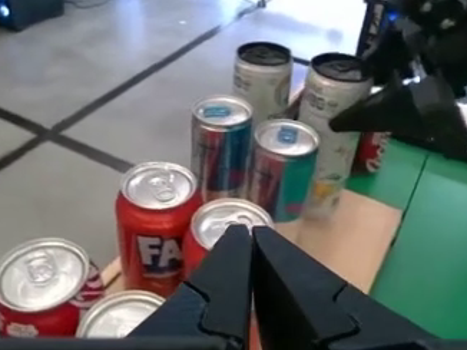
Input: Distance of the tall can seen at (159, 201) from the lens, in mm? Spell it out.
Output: Three hundred twenty-one millimetres
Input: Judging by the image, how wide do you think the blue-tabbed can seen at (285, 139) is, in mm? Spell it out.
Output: Fifty millimetres
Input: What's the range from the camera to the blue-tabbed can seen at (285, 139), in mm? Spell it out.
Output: Three hundred seventy millimetres
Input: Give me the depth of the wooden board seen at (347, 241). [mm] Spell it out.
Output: Four hundred seventy millimetres
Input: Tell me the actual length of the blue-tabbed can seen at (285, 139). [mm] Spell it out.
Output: Eighty-six millimetres
